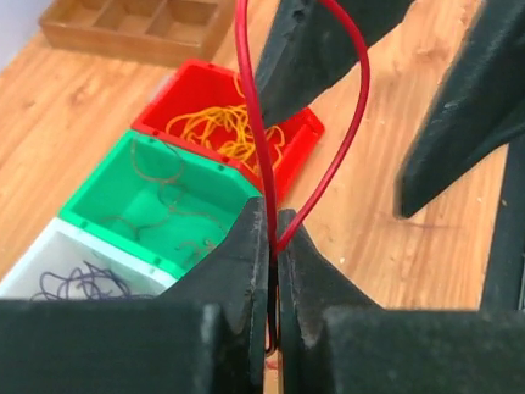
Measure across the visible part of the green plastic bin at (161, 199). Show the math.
Real size ≈ 11.9 cm
Edge pixels: (132, 255), (186, 151)
Apparent size = √((186 − 132)² + (255 − 151)²) = 117 px
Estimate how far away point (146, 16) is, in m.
0.799
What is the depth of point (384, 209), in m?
0.572
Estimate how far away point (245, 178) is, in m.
0.527
